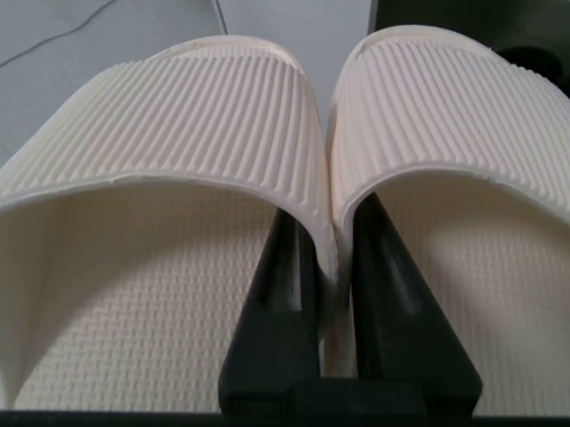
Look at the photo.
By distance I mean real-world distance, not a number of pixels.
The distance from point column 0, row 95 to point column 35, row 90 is 11 cm.
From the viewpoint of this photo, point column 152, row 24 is 121 cm away.
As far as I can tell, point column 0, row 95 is 120 cm from the camera.
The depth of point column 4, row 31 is 127 cm.
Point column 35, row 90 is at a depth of 119 cm.
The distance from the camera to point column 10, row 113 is 117 cm.
